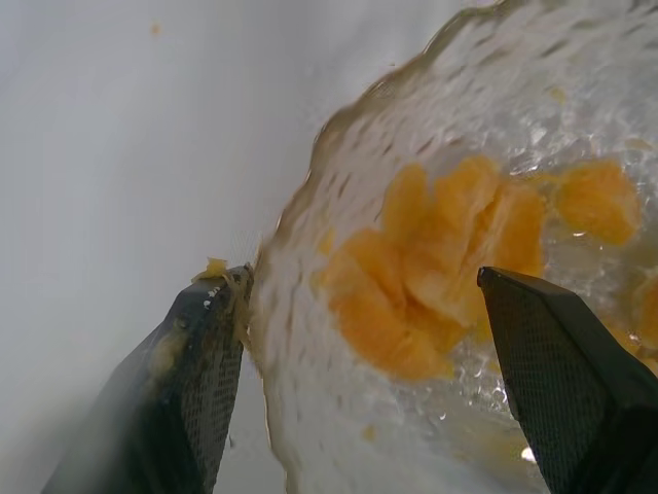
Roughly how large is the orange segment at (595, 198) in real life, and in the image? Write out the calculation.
True size ≈ 3.2 cm
Edges: (576, 169), (625, 242)
Size in pixels = sqrt((625 - 576)^2 + (242 - 169)^2) = 88 px
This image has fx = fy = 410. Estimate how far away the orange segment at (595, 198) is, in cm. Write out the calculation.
Depth = focal length * true size / size in pixels = 410 * 3.2 / 88 = 14.9 cm
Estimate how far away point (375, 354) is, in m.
0.142
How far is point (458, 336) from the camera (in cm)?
14.3
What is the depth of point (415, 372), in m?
0.143
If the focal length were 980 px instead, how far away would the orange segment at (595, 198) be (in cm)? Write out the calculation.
Depth = focal length * true size / size in pixels = 980 * 3.2 / 88 = 35.6 cm
